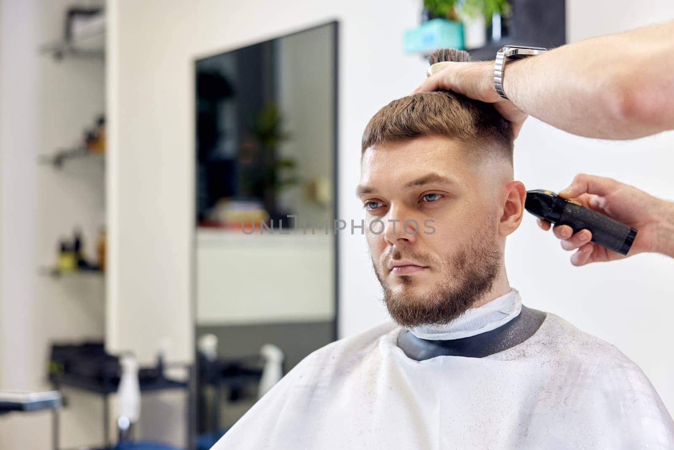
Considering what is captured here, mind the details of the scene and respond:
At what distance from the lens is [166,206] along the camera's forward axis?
11.3 feet

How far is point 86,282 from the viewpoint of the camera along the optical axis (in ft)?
14.3

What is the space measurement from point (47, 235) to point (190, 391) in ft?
5.40

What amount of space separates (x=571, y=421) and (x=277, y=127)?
1975mm

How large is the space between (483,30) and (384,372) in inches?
41.1

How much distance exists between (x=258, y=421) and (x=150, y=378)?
2025 mm

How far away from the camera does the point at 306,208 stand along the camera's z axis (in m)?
2.71

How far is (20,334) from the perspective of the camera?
4.09 meters

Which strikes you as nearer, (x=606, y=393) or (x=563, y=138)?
(x=606, y=393)

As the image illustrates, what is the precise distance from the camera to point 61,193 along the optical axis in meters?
4.27

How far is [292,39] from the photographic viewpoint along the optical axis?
2.75 m

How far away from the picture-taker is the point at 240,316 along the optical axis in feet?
9.93

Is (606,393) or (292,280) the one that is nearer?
(606,393)

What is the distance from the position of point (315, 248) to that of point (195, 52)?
129cm

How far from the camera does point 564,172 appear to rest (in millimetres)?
1771

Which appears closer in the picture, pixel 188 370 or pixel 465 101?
pixel 465 101

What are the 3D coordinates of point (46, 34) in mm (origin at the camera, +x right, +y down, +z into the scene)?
(-1845, -1209, 4227)

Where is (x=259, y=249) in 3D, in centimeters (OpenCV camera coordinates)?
(-34, 11, 292)

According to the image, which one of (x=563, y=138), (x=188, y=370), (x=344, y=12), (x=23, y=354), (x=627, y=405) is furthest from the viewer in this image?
(x=23, y=354)

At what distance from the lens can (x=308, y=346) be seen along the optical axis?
8.90 feet

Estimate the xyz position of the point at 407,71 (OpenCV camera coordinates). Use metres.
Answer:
(0.24, -0.52, 2.28)

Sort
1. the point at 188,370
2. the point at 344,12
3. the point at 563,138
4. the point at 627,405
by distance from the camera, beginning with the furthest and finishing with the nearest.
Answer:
the point at 188,370 → the point at 344,12 → the point at 563,138 → the point at 627,405

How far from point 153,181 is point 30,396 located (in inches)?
52.7
